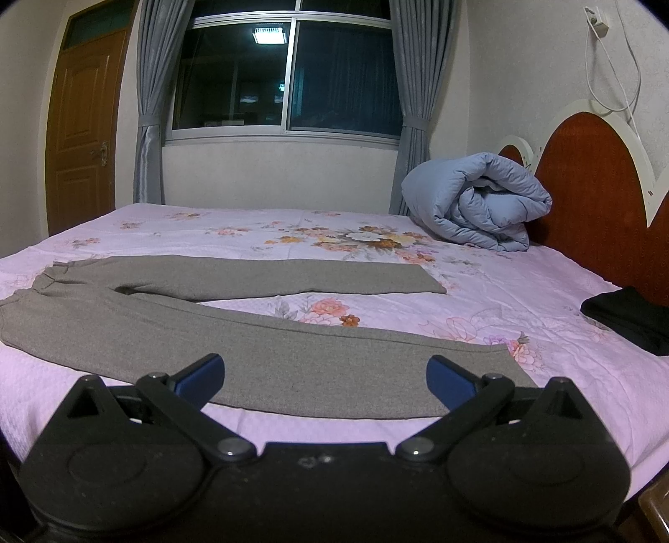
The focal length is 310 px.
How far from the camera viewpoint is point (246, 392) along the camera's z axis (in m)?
0.285

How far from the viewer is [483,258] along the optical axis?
2.805 feet

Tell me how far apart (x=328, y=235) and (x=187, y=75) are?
1717 mm

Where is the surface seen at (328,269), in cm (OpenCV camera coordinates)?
(-1.0, -3.5, 63.1)

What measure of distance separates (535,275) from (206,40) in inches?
90.67

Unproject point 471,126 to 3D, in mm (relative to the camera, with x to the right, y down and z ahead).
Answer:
(896, -1040, 1681)

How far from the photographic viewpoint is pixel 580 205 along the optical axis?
2.566 ft

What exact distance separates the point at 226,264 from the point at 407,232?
70.6cm

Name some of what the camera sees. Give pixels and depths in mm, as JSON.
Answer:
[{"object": "red headboard", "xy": [593, 200], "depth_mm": 718}, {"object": "rolled light-blue quilt", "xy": [477, 200], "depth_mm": 939}]

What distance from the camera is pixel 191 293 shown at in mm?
463

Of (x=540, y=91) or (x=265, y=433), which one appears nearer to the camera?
(x=265, y=433)

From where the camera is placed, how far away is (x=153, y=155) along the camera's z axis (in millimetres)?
1608

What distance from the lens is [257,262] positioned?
635 millimetres

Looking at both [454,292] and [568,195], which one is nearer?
[454,292]

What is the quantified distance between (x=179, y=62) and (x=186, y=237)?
65.41 inches

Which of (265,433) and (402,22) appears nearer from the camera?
(265,433)

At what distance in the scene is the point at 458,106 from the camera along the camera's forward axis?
1.682 meters

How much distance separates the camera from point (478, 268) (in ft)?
2.426
